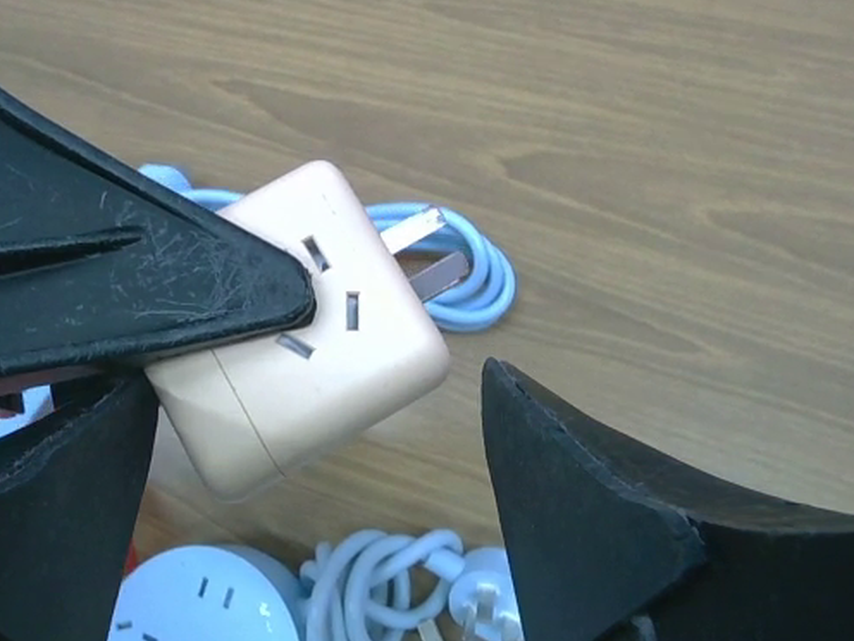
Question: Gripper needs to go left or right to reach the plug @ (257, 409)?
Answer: For the plug @ (257, 409), it's left.

